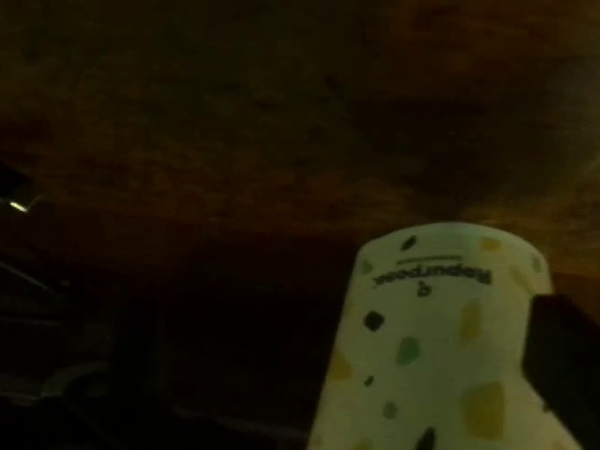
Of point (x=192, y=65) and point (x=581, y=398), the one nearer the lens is point (x=581, y=398).
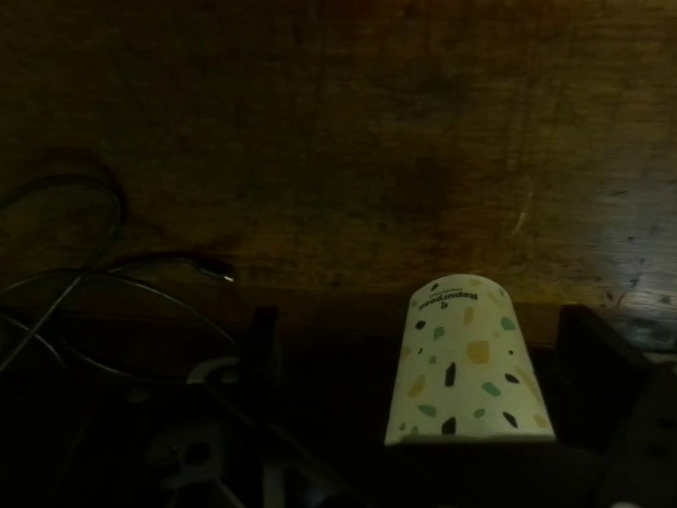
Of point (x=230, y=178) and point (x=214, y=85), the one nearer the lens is point (x=214, y=85).
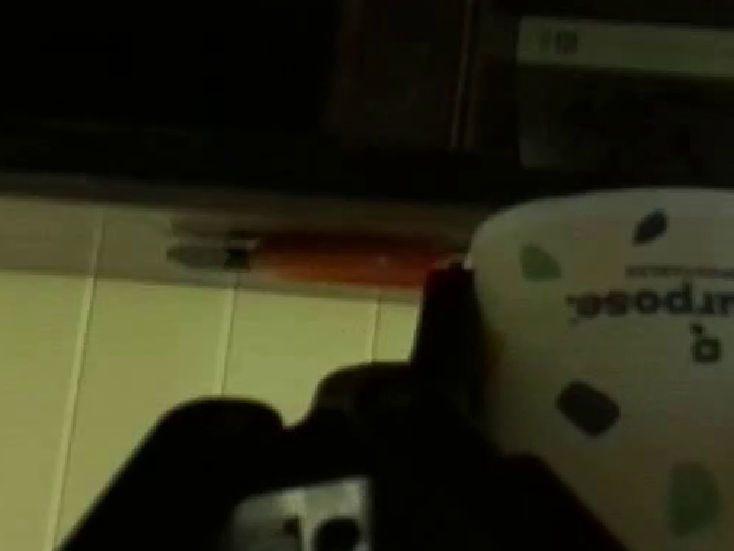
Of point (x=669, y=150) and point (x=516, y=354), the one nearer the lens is point (x=516, y=354).
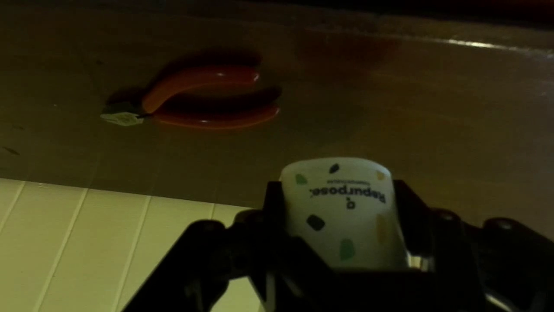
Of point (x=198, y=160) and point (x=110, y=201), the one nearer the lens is point (x=198, y=160).
